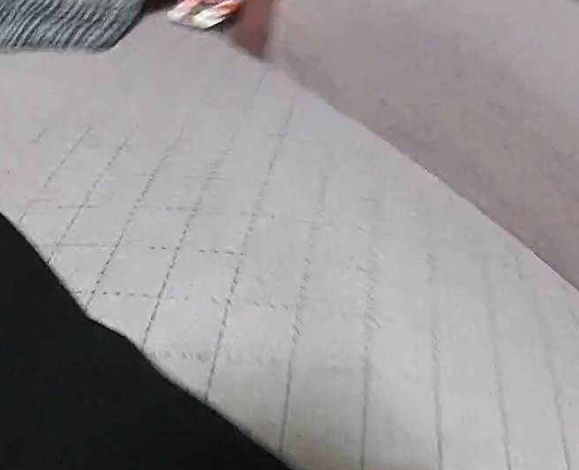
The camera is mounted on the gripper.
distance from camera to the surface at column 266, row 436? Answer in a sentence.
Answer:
I'd say 198 mm.
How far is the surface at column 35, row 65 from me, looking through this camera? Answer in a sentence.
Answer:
It's about 469 mm away.
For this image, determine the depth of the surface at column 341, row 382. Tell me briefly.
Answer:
Close to 222 mm.
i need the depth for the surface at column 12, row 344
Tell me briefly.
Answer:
Depth: 203 mm.
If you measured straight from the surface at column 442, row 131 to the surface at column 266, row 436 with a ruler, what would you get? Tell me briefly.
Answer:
Around 278 mm.
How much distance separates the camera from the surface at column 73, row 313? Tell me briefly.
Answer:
Around 220 mm.
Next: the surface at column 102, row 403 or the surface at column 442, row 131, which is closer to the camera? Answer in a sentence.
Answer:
The nearer one is the surface at column 102, row 403.
